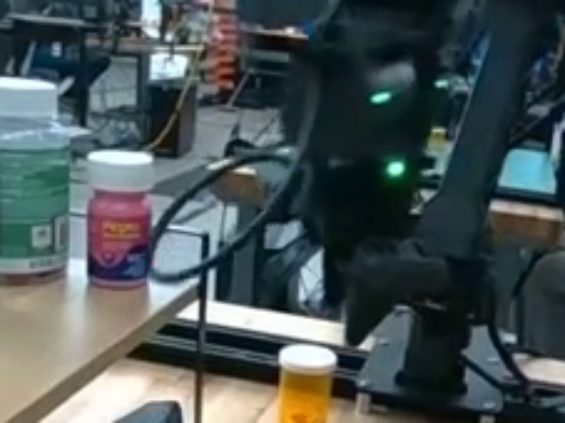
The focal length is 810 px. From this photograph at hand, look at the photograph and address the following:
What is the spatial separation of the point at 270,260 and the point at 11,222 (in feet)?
4.876

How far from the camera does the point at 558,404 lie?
68.0 cm

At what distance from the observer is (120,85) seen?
15.926 feet

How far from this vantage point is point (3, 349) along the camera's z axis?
0.410 meters

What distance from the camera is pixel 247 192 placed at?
5.846 ft

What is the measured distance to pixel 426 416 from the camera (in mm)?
698

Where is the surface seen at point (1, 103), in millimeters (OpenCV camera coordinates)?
(-159, -60, 484)

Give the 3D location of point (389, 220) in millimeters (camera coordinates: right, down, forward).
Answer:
(75, 7, 559)

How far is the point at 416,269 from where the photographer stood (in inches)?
22.29

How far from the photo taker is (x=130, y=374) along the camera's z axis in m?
0.744

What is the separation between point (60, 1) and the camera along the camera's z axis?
485.7cm

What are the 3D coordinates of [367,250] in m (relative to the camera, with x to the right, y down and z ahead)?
(0.060, 0.027, 0.562)

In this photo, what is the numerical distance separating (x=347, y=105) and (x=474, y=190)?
0.103 meters

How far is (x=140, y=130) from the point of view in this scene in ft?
15.433
